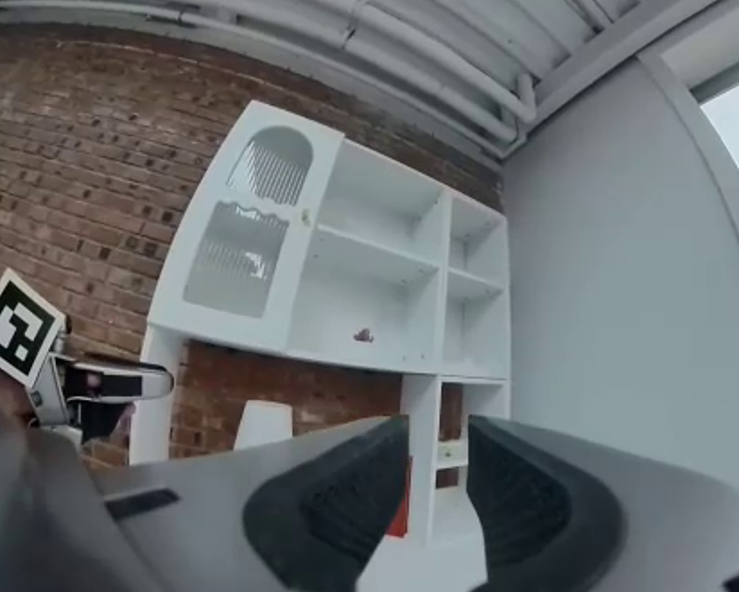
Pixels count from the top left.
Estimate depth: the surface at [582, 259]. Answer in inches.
~35.8 in
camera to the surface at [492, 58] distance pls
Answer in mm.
~1176 mm
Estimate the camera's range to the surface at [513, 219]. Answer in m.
~1.372 m
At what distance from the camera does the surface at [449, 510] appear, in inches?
~32.7 in
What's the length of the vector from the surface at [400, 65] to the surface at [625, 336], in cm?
~150.6 cm
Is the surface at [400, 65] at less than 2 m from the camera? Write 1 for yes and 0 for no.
1
